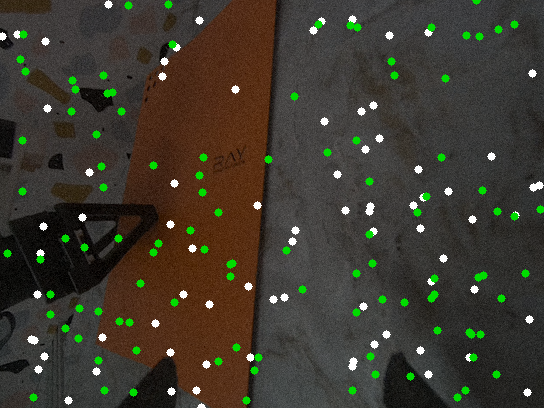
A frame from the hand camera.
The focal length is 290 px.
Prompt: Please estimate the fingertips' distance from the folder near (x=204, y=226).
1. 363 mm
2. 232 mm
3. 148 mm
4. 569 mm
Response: 3

